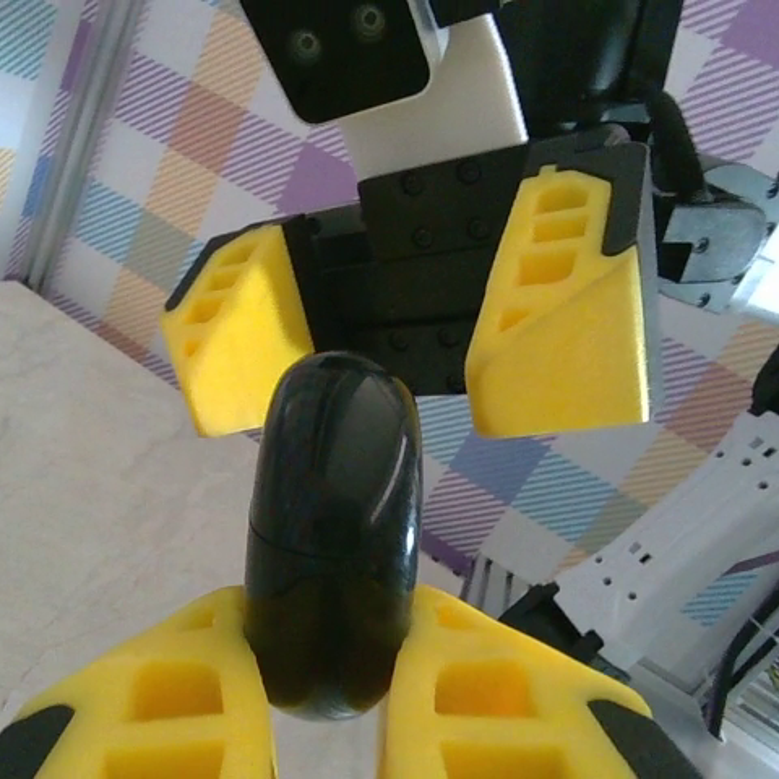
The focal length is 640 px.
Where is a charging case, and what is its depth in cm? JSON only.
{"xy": [333, 520], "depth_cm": 6.8}
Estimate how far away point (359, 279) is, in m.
0.194
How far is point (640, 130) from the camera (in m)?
0.230
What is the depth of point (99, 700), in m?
0.061
